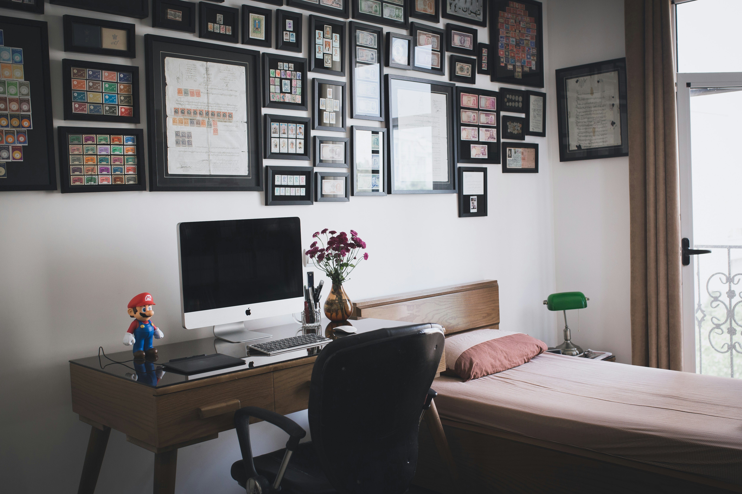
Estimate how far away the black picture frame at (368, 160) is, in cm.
305.1
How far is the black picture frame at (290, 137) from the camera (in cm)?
269.9
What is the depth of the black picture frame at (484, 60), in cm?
369.5
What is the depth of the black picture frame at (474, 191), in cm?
359.6
